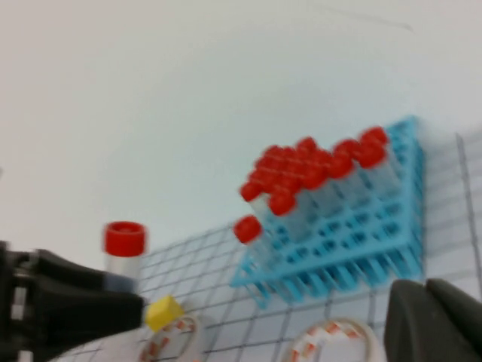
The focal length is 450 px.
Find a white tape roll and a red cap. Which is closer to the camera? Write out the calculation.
White tape roll: at (186, 323), depth ≈ 50.6 cm
Red cap: at (246, 229), depth ≈ 43.0 cm
Comparison: 43.0 < 50.6
Closer to the camera: red cap
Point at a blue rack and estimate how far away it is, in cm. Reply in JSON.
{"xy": [369, 243], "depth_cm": 38.9}
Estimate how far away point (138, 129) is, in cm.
69.2
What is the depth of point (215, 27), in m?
0.57
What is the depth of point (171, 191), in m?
0.73
